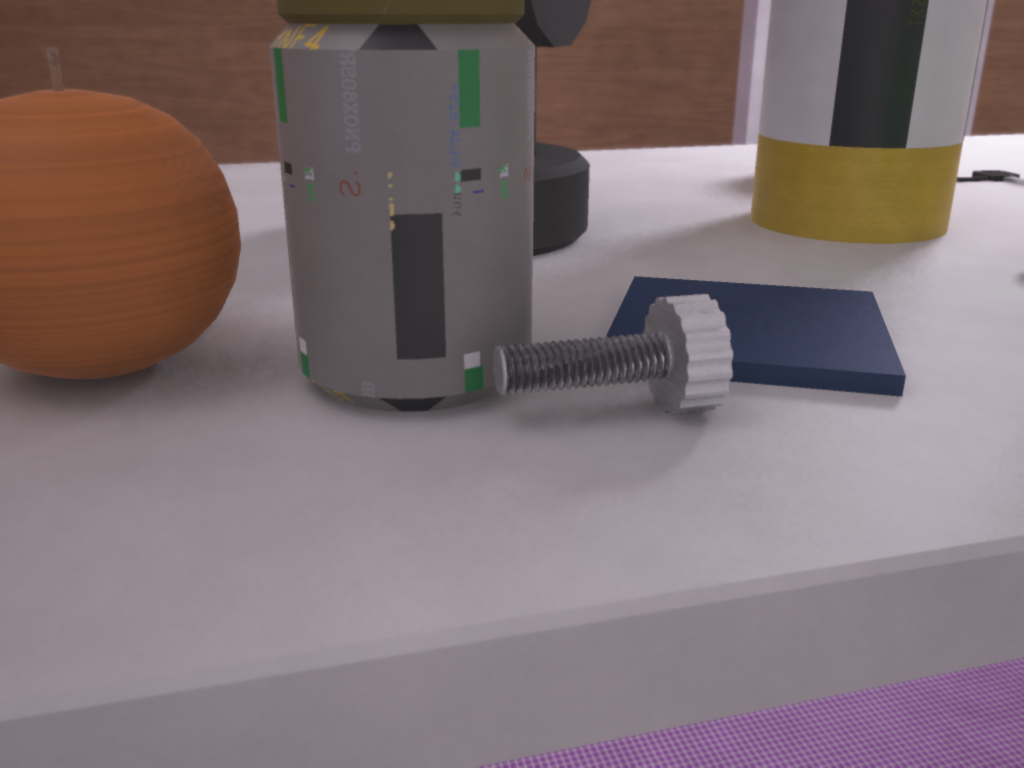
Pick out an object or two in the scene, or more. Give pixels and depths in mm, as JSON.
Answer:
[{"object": "key", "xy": [999, 176], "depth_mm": 541}, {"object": "bolt", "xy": [663, 355], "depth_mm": 220}]

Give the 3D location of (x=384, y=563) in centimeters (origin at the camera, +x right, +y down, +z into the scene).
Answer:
(-2.3, 3.2, 16.7)

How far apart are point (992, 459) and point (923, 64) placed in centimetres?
22.6

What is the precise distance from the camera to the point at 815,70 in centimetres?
38.5

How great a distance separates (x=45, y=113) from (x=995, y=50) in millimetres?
2531

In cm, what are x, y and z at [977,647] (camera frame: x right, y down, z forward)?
(9.1, 5.2, 18.2)

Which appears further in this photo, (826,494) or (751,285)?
(751,285)

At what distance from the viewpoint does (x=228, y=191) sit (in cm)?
25.0

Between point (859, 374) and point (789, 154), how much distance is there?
0.19 metres

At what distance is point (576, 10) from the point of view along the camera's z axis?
37.8cm

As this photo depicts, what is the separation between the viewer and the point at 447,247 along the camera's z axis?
0.21m

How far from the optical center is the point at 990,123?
232.1 centimetres

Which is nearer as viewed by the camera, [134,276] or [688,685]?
[688,685]

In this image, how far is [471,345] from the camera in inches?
8.77

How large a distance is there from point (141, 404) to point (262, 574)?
91 millimetres

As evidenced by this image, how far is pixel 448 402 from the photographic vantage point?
229 millimetres

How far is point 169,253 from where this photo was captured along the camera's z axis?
0.22 meters

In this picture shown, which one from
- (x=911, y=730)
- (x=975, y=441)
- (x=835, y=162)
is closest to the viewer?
(x=975, y=441)
